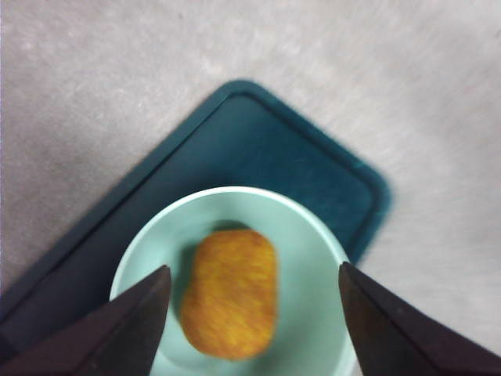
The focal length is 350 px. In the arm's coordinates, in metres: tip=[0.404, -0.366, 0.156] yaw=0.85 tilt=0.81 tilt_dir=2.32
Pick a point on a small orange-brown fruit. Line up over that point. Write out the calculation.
Small orange-brown fruit: pixel (229, 292)
Going straight down, the gripper lands at: (244, 302)
Offset right in the picture ≈ -0.008 m
Offset up in the picture ≈ 0.006 m
Picture right, in the arm's axes = (cos(yaw), sin(yaw)) = (cos(0.85), sin(0.85)) = (0.660, 0.751)
Picture up, in the arm's axes = (-sin(yaw), cos(yaw)) = (-0.751, 0.660)
Move = offset right × picture right + offset up × picture up = -0.008 × (0.660, 0.751) + 0.006 × (-0.751, 0.660) = (-0.010, -0.002) m
Goal = tip + move = (0.404, -0.366) + (-0.010, -0.002) = (0.394, -0.368) m
Length of the move = √((-0.010)² + (-0.002)²) = 0.010 m
Lined up already (within 0.02 m)? 0.010 < 0.02, so yes
